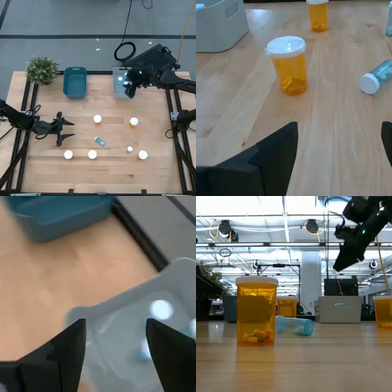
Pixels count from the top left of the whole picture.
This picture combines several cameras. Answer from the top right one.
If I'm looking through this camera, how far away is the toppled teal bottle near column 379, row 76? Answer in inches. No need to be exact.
~9 inches
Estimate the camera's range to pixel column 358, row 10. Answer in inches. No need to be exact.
~18 inches
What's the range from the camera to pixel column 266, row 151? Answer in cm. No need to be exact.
~7 centimetres
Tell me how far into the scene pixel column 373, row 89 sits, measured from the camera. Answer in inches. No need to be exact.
~8 inches
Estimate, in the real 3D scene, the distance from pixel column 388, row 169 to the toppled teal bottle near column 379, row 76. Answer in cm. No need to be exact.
~12 centimetres
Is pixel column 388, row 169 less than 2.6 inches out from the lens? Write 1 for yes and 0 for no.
0
